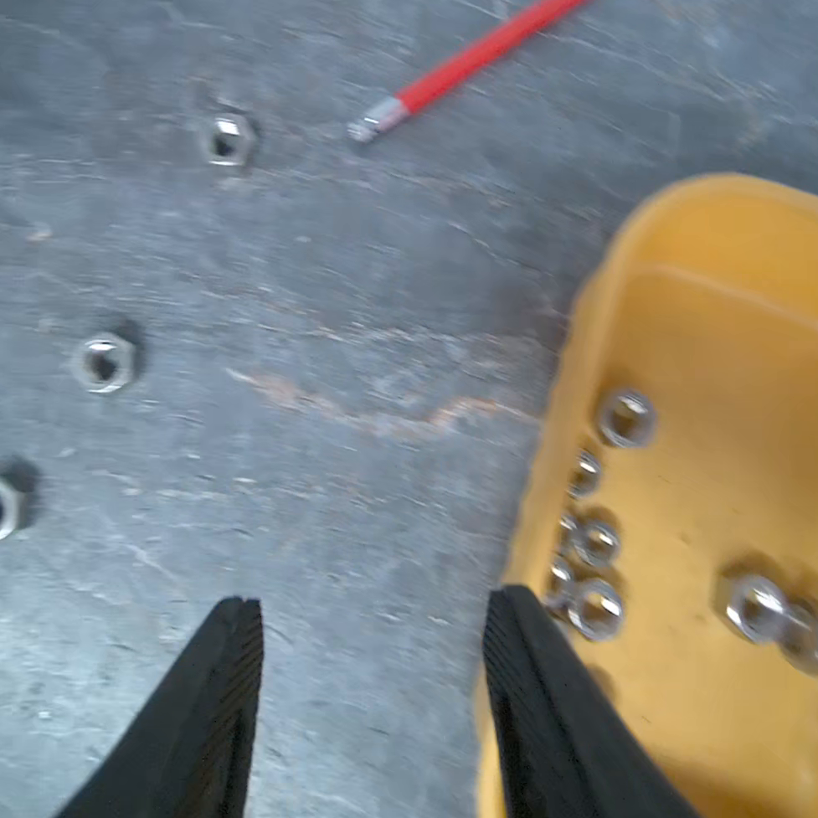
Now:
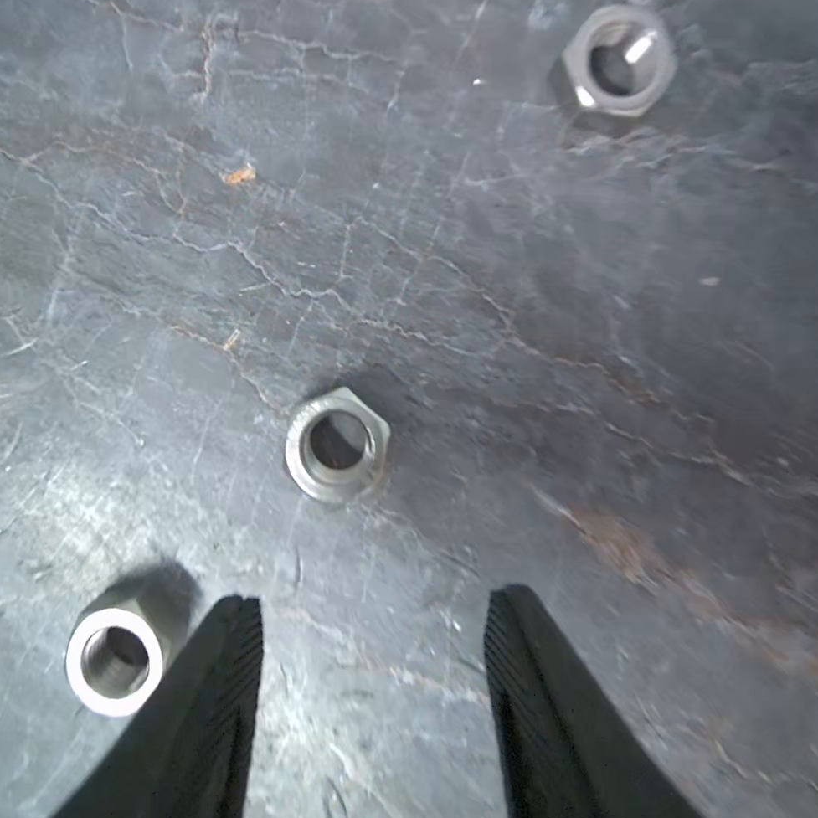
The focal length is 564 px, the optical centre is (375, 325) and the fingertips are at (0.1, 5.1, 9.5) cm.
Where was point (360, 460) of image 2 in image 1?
[116, 371]
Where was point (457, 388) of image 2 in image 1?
[175, 323]
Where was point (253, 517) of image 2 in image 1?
[67, 421]
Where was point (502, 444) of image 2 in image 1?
[205, 348]
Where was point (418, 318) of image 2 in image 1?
[149, 291]
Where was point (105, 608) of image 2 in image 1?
out of view
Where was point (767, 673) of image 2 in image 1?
[371, 441]
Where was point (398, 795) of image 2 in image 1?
[172, 564]
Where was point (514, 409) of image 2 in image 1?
[209, 328]
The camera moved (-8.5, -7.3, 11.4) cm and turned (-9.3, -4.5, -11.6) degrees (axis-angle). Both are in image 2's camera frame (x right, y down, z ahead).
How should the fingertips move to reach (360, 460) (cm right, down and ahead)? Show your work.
In image 1: (116, 371)
Lens distortion: small
Without the rotation = (116, 371) rotated by (9.3, 4.5, 11.6) degrees = (171, 232)
Disparity in y = 232 - 460 = -228 px
Pixels from centre = 232 - 325 = -93 px
Depth = (focal length × move down - pixels from centre × move ahead) / disparity = (564 × (-7.3) - (-93) × 11.4) / (-228) = (-4117.2 - (-1060.2)) / (-228) = -3057 / (-228) = 13.4 cm
Right of the camera ≈ -0.4 cm
Down from the camera ≈ 3.0 cm
Offset = (right, down, depth) - fingertips = (-0.4, 3.0, 13.4) - (0.1, 5.1, 9.5) = (-0.5, -2.1, 3.9) cm
Would the fingertips close on that exact spot? no
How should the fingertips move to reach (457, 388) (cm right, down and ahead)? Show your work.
In image 1: (175, 323)
Lens distortion: small
Without the rotation = (175, 323) rotated by (9.3, 4.5, 11.6) degrees = (234, 196)
Disparity in x = 234 - 457 = -223 px
Pixels from centre = 234 - 375 = -141 px
Depth = (focal length × move right - pixels from centre × move ahead) / disparity = (564 × (-8.5) - (-141) × 11.4) / (-223) = (-4794 - (-1607.4)) / (-223) = -3186.6 / (-223) = 14.3 cm
Right of the camera = (x - centre x) × depth / focal length = (457 - 375) × 14.3 / 564 = 2.1 cm
Down from the camera = (y - centre y) × depth / focal length = (388 - 325) × 14.3 / 564 = 1.6 cm
Offset = (right, down, depth) - fingertips = (2.1, 1.6, 14.3) - (0.1, 5.1, 9.5) = (2.0, -3.5, 4.8) cm
Would the fingertips close on that exact spot? no
